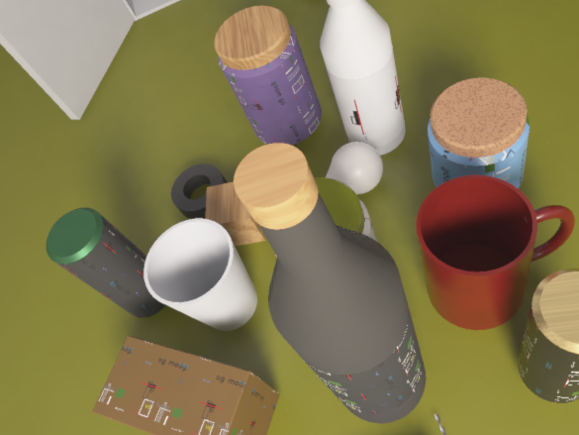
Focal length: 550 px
1. Is the jar at (478, 132) nearer the camera than the cup at (197, 271) is?
yes
2. Is the can at (572, 333) nearer the camera than the spot at pixel (307, 22) is?
yes
3. Is the spot at pixel (273, 181) nearer the camera than the spot at pixel (333, 197) is?
yes
4. Is the spot at pixel (470, 81) nearer the camera than the spot at pixel (313, 333) is?
no
5. 100 cm — is the spot at pixel (305, 419) closer than that to the camera?
yes
